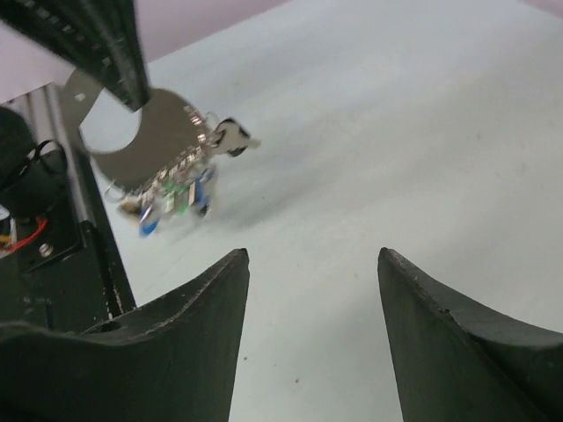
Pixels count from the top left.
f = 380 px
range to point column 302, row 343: 33.9 centimeters
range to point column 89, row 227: 47.7 centimeters
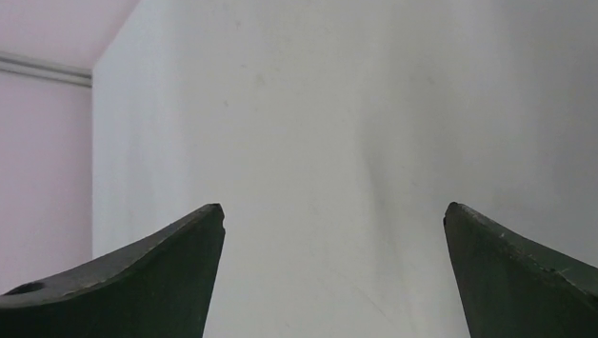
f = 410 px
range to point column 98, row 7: 69.9 centimeters
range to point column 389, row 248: 26.6 centimeters
